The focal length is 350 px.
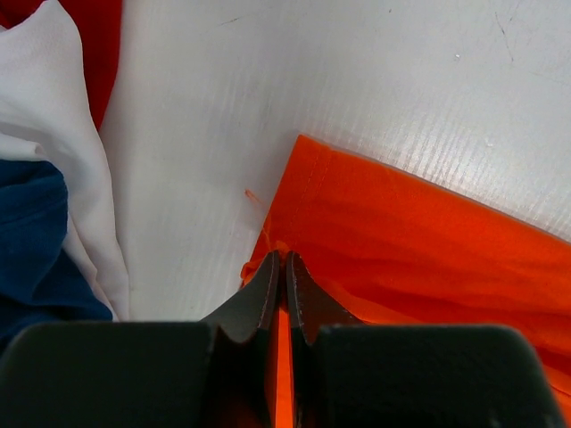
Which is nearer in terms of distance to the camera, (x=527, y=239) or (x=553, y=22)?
(x=553, y=22)

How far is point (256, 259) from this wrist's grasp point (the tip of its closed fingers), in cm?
4.9

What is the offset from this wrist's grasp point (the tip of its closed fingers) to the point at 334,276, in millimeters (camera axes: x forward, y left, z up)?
(32, -26, -13)

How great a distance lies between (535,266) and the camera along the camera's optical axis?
0.561 ft

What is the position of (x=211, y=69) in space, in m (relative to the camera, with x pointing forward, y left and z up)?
(0.166, 0.036, 0.072)

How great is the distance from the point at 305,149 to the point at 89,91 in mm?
106

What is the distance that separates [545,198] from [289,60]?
0.139 m

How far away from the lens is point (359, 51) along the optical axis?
15.5 centimetres

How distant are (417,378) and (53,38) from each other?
152 millimetres

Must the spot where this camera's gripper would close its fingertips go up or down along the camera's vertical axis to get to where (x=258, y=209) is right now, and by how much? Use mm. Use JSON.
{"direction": "up", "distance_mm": 22}

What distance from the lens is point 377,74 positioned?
157 mm

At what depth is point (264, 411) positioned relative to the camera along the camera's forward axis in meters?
0.069

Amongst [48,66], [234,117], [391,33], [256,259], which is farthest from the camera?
[256,259]

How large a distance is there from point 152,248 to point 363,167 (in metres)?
0.128

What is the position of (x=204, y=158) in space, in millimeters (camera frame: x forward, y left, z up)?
(181, 43, 32)

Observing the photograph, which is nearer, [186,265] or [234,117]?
[234,117]

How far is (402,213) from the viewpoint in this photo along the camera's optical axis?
172mm

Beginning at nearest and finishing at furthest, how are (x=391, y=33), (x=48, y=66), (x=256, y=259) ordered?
(x=48, y=66) → (x=391, y=33) → (x=256, y=259)

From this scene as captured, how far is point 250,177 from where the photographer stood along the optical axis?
18.1 cm

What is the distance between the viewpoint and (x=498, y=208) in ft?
0.561

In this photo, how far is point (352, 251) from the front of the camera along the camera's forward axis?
0.588ft

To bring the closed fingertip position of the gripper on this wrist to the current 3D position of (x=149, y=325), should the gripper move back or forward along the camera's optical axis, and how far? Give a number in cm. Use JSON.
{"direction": "back", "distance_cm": 11.6}

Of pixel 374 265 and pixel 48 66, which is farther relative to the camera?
pixel 374 265

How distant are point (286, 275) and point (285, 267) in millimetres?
10

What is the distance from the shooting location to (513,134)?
158mm

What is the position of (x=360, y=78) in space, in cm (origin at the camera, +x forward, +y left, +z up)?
(15.9, -3.3, 6.4)

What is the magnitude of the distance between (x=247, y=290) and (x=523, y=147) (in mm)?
145
